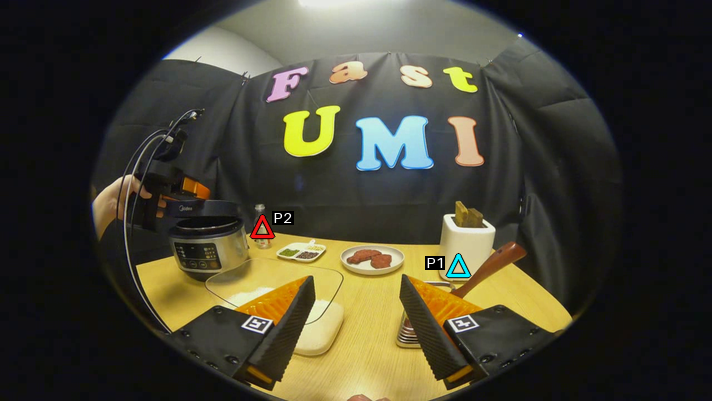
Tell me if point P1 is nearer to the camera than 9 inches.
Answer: no
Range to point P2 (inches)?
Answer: 24.3
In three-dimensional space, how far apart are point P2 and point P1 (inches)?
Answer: 26.4
